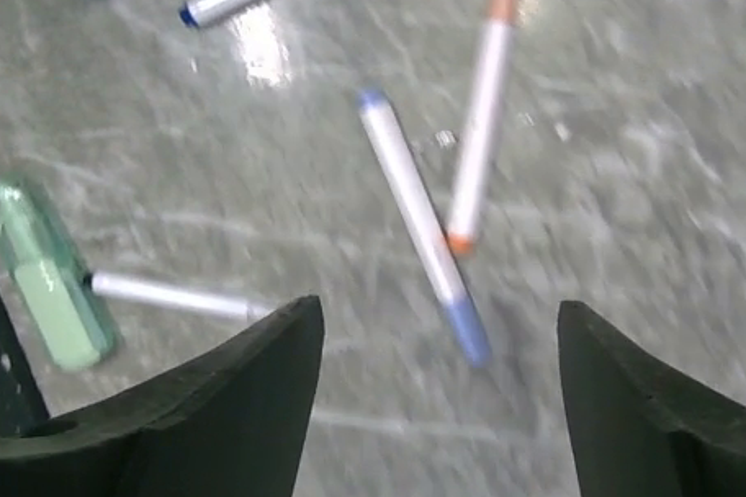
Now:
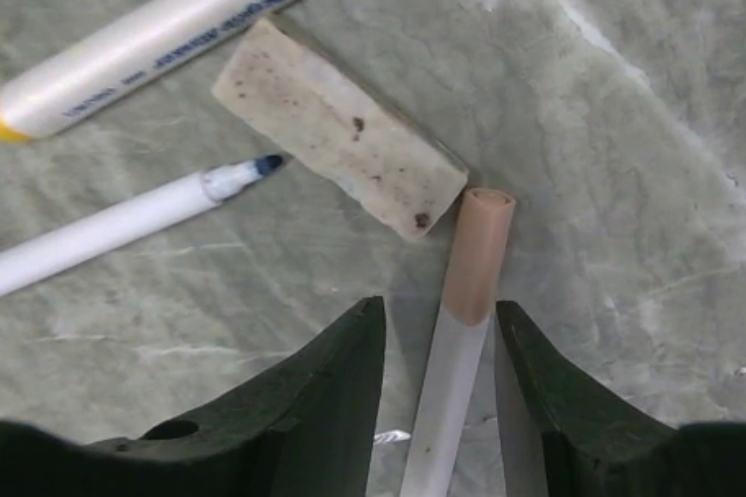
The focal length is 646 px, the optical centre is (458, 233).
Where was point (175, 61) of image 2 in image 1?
out of view
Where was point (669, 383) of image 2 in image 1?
[634, 90]
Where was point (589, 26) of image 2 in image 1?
out of view
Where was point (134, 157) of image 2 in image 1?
out of view
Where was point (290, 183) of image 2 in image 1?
out of view
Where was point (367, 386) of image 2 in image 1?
on the gripper
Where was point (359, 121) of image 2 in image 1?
out of view
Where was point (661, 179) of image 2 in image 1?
out of view
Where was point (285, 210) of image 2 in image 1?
out of view
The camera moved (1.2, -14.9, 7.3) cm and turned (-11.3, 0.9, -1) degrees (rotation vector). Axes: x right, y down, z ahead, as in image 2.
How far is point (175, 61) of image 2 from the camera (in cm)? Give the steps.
Match in image 1: out of view, so can't triangulate
Depth by eye ≈ 13.4 cm
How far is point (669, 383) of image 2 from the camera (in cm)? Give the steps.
Match in image 1: (634, 90)
Lens distortion: small
Without the rotation = (634, 90) rotated by (11.3, -0.9, 1) degrees = (638, -47)
Parallax in y = -47 − 383 = -430 px
Pixels from centre = -47 − 233 = -280 px
Depth = (focal length × move down − pixels from centre × move ahead) / parallax = (646 × (-14.9) − (-280) × 7.3) / (-430) = (-9625.4 − (-2044)) / (-430) = -7581.4 / (-430) = 17.6 cm
